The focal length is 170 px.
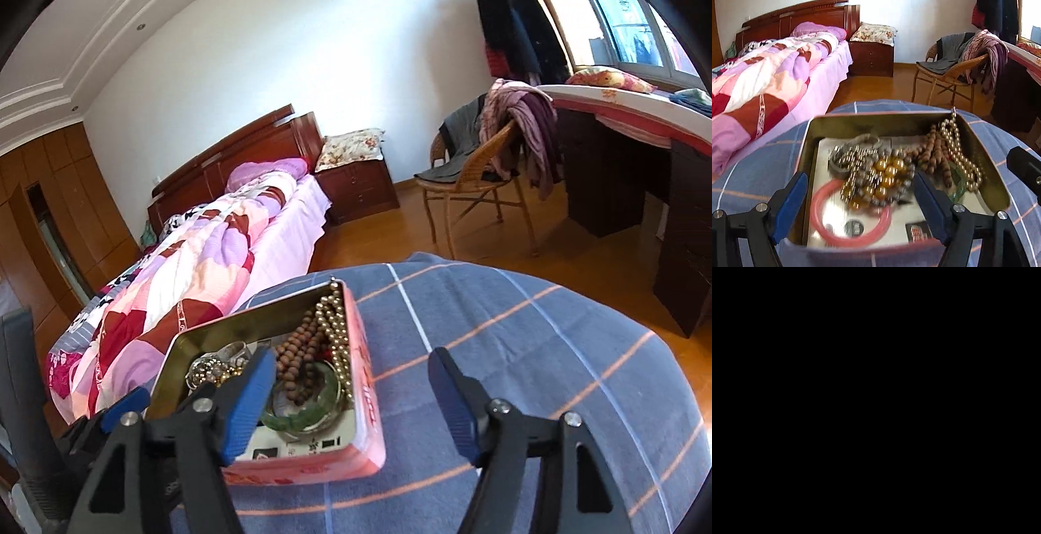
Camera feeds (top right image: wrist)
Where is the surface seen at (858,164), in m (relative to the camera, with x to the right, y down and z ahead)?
(-0.018, 0.030, 0.159)

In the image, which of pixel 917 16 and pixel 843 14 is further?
pixel 917 16

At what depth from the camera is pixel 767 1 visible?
4.897 feet

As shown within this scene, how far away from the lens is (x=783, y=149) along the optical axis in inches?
8.03

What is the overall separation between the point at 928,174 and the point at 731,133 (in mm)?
475

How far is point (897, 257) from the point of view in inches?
4.72

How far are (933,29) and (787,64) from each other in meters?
2.09

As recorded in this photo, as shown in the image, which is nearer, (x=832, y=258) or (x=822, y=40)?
(x=832, y=258)

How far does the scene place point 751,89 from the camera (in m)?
0.53

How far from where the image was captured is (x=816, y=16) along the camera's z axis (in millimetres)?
1633

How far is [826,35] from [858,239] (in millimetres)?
1679

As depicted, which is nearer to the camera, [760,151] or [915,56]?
[760,151]

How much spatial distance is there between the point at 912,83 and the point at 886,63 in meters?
0.39

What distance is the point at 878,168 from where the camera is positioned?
0.16 meters

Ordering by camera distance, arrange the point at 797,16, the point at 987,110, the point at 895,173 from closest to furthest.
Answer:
the point at 895,173 < the point at 987,110 < the point at 797,16

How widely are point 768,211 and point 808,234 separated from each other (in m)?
0.09

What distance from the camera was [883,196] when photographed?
0.489 ft

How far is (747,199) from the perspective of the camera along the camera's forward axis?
0.456 ft

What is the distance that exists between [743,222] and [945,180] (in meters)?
0.17

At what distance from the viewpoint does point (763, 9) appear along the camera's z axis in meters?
1.57

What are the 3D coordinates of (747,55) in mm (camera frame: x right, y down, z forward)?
(-939, -581, 859)

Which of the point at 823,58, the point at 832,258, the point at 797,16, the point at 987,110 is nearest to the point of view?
the point at 832,258

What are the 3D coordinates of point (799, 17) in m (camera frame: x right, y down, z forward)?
(-0.978, -1.542, 1.629)
